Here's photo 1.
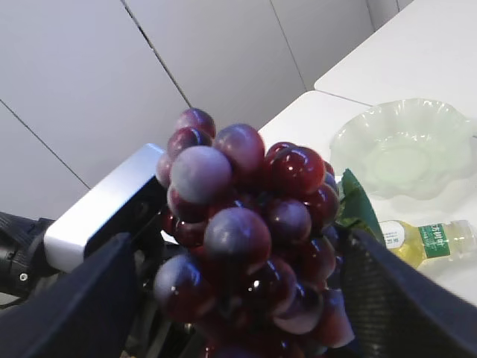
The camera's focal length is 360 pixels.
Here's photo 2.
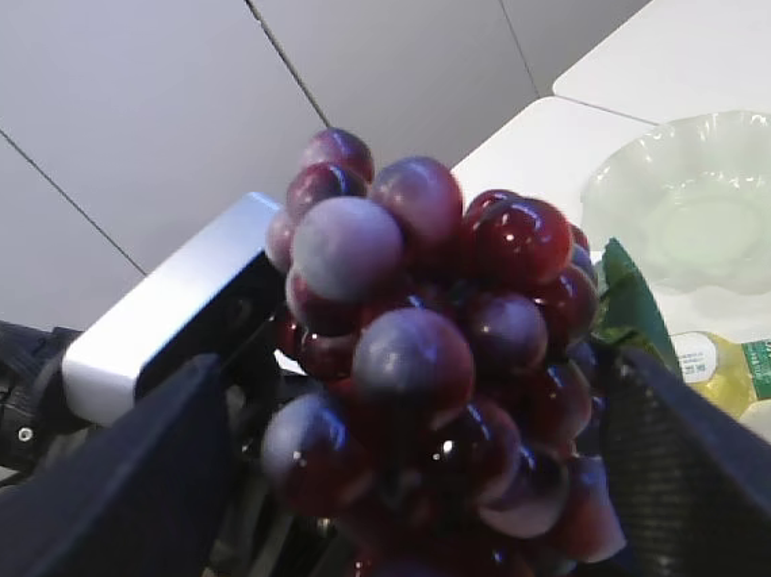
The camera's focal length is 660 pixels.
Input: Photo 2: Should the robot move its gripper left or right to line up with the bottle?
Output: Right
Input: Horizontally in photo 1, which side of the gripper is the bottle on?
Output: Right
